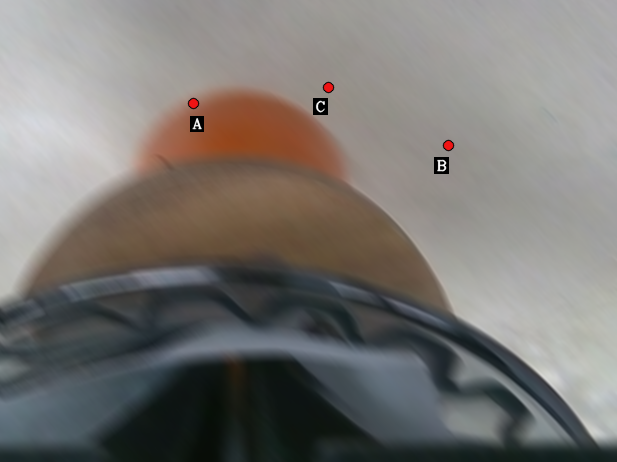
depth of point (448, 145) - 268 millimetres
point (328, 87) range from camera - 255 millimetres
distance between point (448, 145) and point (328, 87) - 56 millimetres
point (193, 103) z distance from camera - 250 millimetres
